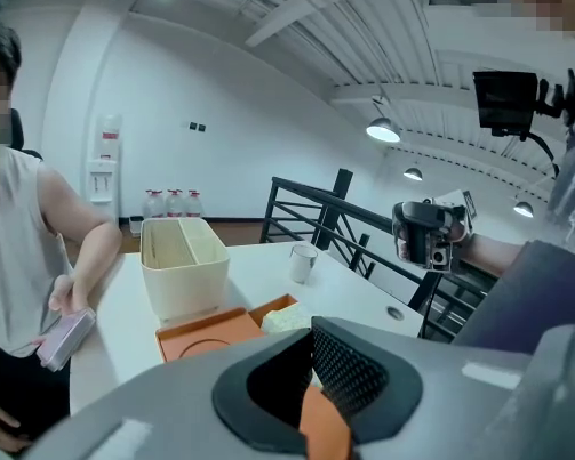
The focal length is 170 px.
### Does the tray at pixel (209, 337) lie beyond 0.095 m of the camera?
Yes

### I'd like the distance from the camera to the container at pixel (180, 267). (Unit: m)
0.23

### Estimate the distance between the camera and the tissue pack at pixel (289, 317). (Unit: m)
0.25

### Would you say point (225, 179) lies more than 2 m from where the camera is?
Yes

### how far away is point (384, 271) from the camera in this shot
(Unit: m)
3.77

### Depth difference? point (320, 169) vs. point (250, 218). (Unit: m)
0.51

### How far away does point (338, 172) sit from the point where this was shot? (Unit: m)
2.23

### Let me know the depth of point (367, 176). (Unit: m)
4.55

